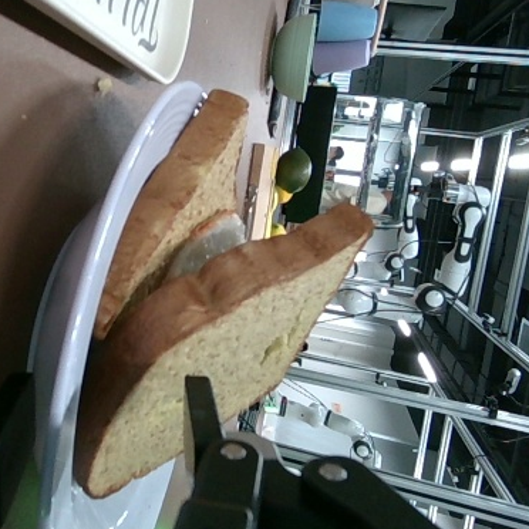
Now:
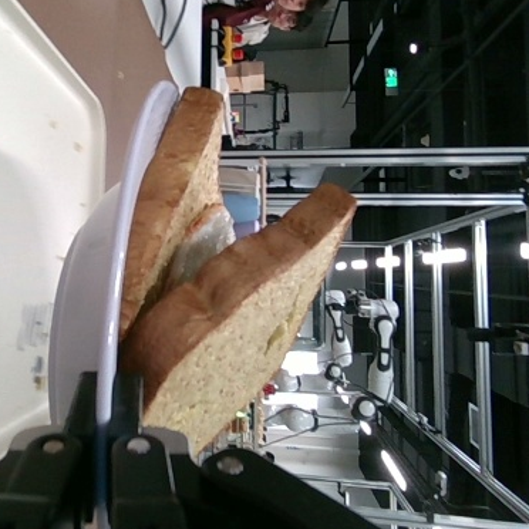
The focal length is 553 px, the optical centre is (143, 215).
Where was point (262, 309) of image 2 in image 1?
moved
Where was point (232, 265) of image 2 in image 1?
moved
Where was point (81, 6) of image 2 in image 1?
out of view
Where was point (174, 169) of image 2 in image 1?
moved
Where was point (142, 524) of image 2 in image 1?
on the gripper
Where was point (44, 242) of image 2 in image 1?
out of view
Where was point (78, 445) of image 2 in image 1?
on the gripper
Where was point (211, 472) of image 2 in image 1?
on the gripper
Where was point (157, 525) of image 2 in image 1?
on the gripper
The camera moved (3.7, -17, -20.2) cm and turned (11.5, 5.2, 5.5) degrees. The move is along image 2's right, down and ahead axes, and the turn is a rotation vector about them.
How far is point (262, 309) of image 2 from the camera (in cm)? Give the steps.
Match in image 1: it moved, so can't triangulate
Depth by eye ≈ 20.2 cm
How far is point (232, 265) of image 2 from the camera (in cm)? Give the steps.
Match in image 1: it moved, so can't triangulate
Depth by eye ≈ 19.9 cm
